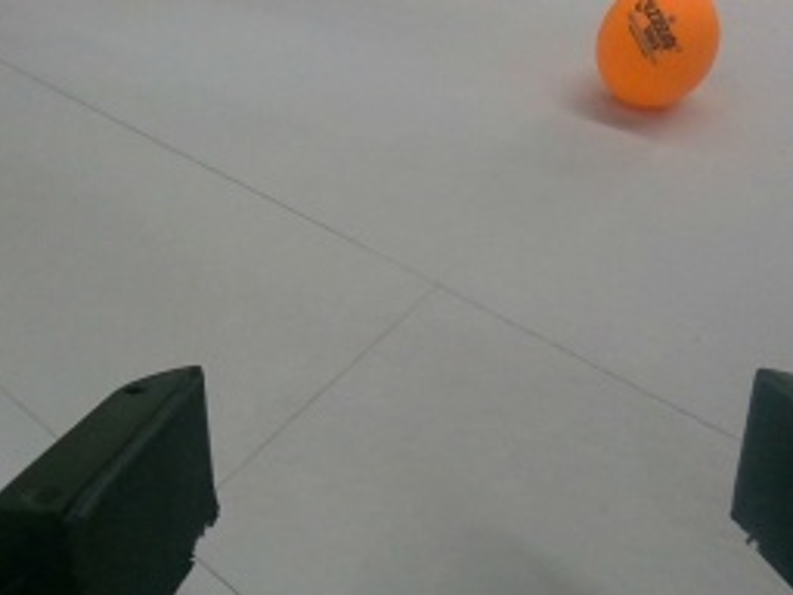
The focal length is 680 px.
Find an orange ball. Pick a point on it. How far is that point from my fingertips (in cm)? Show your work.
Where the fingertips would meet: pixel (464, 410), depth: about 11.2 cm
Orange ball: pixel (661, 35), depth: about 21.4 cm
Ahead = object depth - fingertip depth = 21.4 - 11.2 = 10.2 cm
Right of the fingertips: about 7.1 cm
Down from the fingertips: about -11.4 cm
Total distance = sqrt(ahead^2 + right^2 + down^2) = sqrt(10.2^2 + 7.1^2 + (-11.4)^2) = 16.9 cm
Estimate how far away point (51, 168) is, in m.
0.216
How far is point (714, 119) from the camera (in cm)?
24.0
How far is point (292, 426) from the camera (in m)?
0.153
